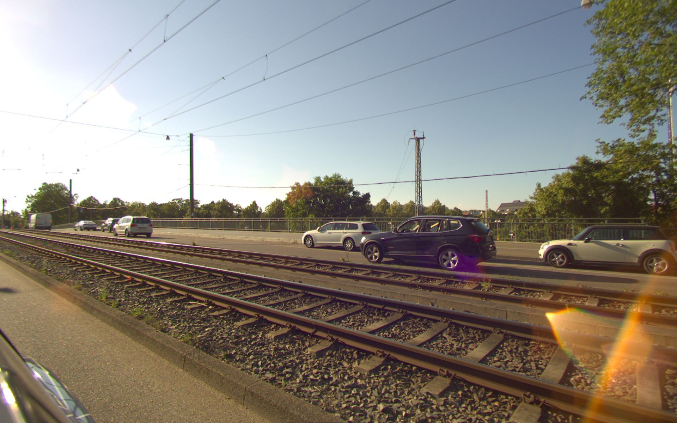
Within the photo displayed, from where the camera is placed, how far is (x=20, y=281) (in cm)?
815

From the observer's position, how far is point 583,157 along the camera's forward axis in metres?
17.4

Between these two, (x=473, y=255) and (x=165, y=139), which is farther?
(x=165, y=139)

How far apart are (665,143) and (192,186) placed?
140 ft

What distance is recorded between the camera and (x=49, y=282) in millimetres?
7221

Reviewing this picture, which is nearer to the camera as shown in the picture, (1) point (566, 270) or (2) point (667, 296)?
(2) point (667, 296)

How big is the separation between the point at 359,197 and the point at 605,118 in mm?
21118

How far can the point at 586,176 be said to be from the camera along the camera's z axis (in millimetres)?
17373

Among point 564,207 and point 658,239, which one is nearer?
point 658,239

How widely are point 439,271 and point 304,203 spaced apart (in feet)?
75.2

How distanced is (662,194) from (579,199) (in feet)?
16.2

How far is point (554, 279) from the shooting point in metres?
9.06

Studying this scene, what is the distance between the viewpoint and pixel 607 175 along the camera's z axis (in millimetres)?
18079

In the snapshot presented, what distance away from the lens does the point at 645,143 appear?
19449 mm

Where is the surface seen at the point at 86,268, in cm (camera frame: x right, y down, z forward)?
(-692, 159, 987)

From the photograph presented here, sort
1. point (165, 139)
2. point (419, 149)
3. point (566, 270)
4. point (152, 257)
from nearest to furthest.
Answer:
point (566, 270), point (152, 257), point (165, 139), point (419, 149)

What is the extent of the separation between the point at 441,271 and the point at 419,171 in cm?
3244

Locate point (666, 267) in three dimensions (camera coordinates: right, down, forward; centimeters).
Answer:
(947, 158, 999)

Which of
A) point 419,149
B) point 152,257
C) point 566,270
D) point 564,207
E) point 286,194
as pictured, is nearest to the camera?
point 566,270

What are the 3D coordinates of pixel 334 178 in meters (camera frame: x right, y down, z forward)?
(0.15, -3.10, 35.82)

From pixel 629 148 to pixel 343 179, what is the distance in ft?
75.8

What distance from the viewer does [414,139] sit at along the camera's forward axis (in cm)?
4083

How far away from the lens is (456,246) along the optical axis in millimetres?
10464
